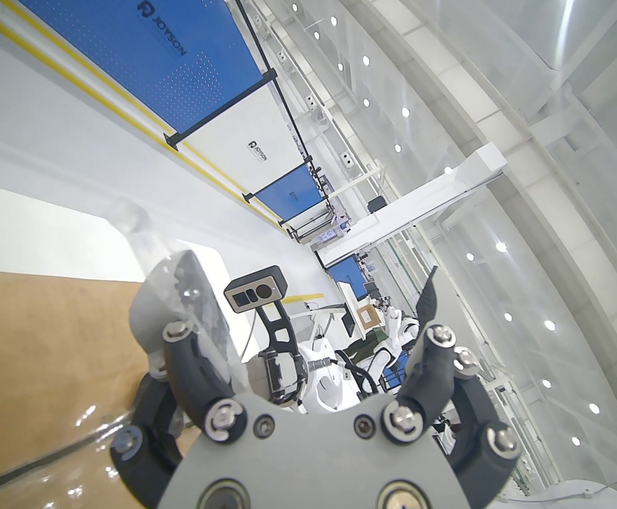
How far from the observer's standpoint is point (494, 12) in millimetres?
3430

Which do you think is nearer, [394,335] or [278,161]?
[394,335]

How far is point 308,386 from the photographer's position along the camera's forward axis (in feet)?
0.96

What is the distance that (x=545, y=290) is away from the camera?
14.914 feet

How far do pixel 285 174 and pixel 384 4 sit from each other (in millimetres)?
5062

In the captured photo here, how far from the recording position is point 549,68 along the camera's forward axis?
3149 millimetres

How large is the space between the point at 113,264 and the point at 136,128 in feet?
6.67

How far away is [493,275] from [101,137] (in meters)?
7.35

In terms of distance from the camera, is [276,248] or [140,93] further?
[276,248]

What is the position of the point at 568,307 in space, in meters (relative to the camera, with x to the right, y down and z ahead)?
(5.123, 1.040, 4.200)

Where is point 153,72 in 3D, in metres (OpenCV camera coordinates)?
(-1.134, -1.329, 1.708)

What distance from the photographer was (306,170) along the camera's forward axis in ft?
11.30

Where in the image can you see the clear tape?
[135, 229]

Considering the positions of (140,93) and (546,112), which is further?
(546,112)

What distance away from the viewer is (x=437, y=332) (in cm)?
8.0

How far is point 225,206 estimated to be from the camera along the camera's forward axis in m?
2.81

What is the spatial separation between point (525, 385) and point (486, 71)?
287.70 inches

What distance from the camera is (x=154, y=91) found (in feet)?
6.00
